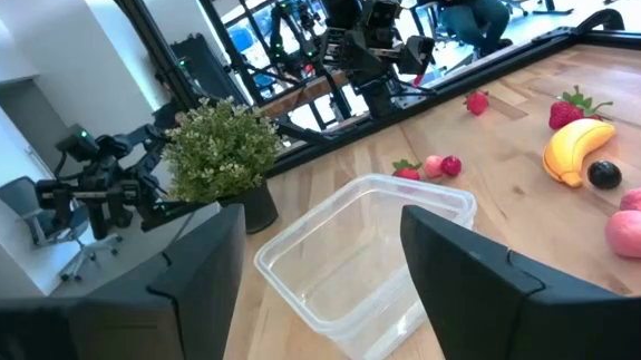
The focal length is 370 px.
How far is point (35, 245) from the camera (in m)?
3.08
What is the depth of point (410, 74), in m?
0.57
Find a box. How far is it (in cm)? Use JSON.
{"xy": [361, 253], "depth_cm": 41.0}
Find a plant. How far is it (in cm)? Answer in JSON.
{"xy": [223, 148], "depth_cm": 50.4}
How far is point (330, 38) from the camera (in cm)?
54.8
